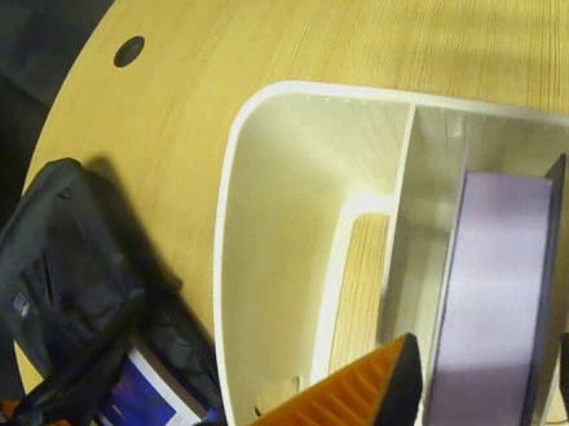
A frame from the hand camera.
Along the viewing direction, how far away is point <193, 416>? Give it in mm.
326 millimeters

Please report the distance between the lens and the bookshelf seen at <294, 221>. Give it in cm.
27.2 centimeters

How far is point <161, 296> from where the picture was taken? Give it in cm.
38.1 centimeters

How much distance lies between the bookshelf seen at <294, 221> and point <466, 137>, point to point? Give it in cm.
13.4 centimeters

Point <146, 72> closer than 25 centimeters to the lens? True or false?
False

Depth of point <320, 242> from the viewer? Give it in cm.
31.6 centimeters

